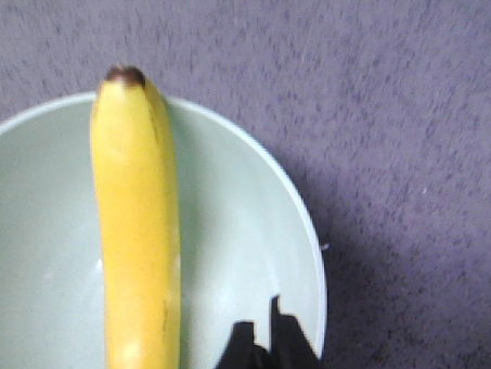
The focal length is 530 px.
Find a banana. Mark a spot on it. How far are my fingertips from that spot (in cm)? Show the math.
Where the fingertips would meet: at (270, 360), depth: about 11.7 cm
Banana: at (133, 153), depth: about 23.7 cm
Forward = object depth - fingertip depth = 23.7 - 11.7 = 12.0 cm
Right of the fingertips: about -5.8 cm
Down from the fingertips: about -5.9 cm
Distance = sqrt(forward^2 + right^2 + down^2) = sqrt(12.0^2 + (-5.8)^2 + (-5.9)^2) = 14.6 cm
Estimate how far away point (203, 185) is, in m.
0.298
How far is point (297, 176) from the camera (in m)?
0.345
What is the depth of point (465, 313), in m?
0.310
